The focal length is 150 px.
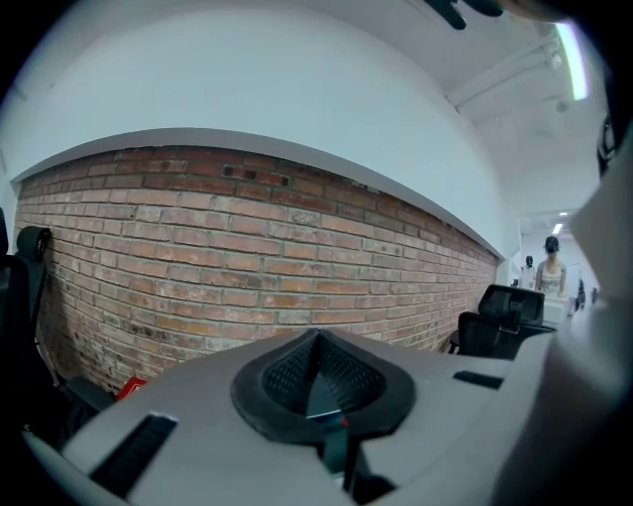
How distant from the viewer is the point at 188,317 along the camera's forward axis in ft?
1.279

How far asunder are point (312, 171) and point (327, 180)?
6.2cm

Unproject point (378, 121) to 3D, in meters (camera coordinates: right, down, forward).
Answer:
(0.241, -0.515, 0.462)

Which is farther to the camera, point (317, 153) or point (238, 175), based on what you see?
point (238, 175)

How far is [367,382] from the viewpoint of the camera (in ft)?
0.194

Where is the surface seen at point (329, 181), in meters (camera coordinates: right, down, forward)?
(0.047, -0.268, 0.542)

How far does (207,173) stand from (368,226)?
2.041 ft

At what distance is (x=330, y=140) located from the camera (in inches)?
15.48

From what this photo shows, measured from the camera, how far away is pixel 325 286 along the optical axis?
0.539m

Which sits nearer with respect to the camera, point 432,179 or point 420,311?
point 432,179

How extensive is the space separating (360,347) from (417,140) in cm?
87.0

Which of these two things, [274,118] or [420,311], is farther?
[420,311]

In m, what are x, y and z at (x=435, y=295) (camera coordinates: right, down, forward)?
(0.733, 0.261, 0.774)

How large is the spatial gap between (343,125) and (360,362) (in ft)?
1.930

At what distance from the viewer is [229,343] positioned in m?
0.430

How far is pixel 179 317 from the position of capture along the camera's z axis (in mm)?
380

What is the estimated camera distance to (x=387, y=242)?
63.3 centimetres

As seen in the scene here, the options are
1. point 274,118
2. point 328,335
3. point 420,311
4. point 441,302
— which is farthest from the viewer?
point 441,302

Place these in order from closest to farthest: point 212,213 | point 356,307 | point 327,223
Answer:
1. point 212,213
2. point 327,223
3. point 356,307

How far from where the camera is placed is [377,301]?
617mm

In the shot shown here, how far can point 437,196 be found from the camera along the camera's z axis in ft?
1.871

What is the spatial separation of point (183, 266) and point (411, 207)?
991 mm

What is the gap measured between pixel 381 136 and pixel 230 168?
0.550 m
